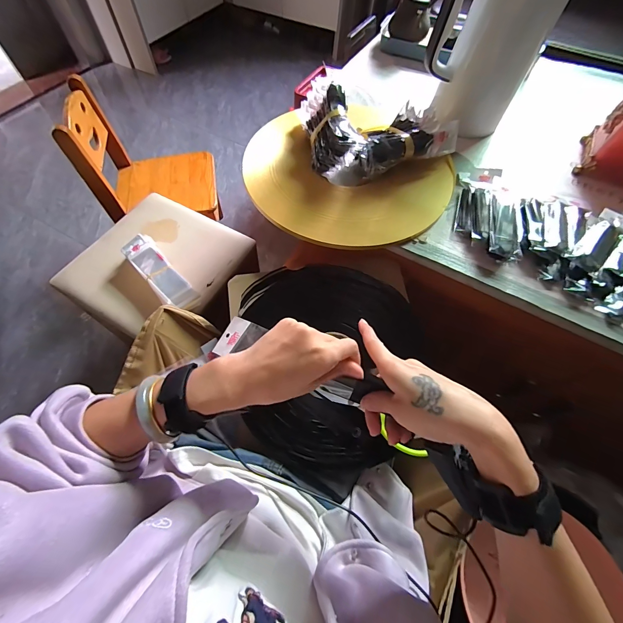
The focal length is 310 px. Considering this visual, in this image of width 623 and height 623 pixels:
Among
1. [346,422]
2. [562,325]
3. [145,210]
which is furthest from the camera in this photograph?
[145,210]

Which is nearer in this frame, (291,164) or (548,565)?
(548,565)

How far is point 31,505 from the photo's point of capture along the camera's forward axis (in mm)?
193

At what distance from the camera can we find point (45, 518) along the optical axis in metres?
0.19

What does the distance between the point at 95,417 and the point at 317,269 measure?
1.133ft

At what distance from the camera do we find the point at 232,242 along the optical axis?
2.359ft

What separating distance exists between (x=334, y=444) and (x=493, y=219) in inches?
16.57

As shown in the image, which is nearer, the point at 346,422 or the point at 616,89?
the point at 346,422

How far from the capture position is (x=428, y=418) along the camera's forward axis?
0.25 metres

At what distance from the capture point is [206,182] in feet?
3.08

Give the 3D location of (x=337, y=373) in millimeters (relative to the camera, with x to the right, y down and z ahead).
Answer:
(23, 57, 291)

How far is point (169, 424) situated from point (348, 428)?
0.744 feet

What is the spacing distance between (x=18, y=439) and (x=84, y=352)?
2.865 ft

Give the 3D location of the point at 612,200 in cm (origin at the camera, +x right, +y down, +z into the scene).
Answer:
(54.8, -20.6, 58.1)

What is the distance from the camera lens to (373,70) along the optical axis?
29.59 inches

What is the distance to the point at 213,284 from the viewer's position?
670 millimetres

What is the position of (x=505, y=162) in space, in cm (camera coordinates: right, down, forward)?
(37.8, -29.4, 60.8)

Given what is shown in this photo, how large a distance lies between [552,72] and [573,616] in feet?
3.43

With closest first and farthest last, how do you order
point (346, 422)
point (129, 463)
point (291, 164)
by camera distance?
point (129, 463) < point (346, 422) < point (291, 164)

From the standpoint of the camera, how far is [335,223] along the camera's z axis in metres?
0.50

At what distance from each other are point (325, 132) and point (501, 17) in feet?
1.09

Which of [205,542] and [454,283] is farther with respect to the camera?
[454,283]

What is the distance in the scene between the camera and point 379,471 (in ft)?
1.45
